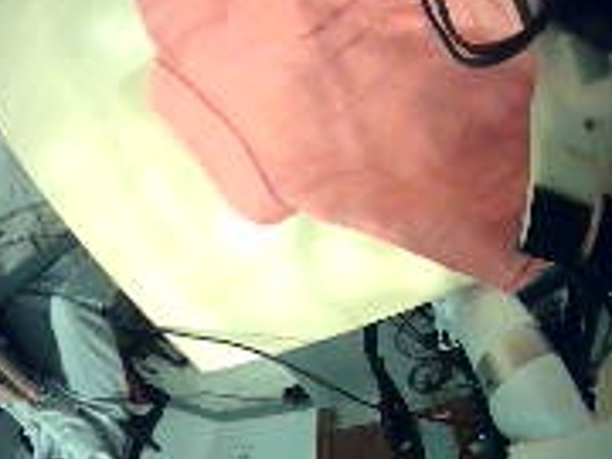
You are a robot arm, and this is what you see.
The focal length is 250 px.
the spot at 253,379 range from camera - 54.9 in.
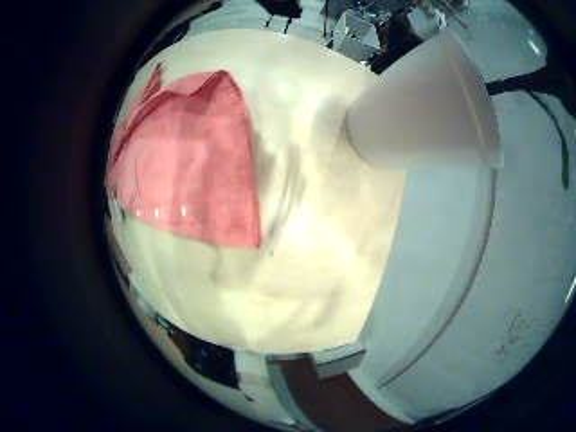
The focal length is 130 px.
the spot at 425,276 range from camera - 22.6 in.
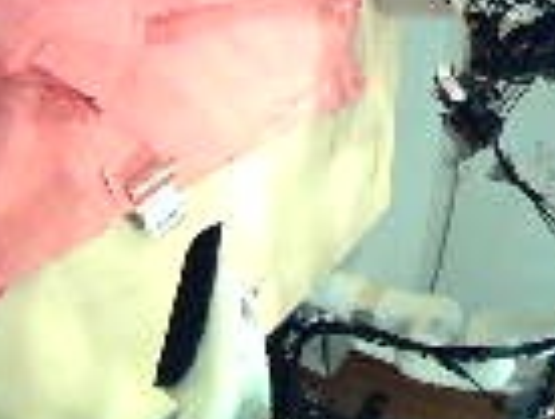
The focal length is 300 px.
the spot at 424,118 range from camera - 45.0 in.
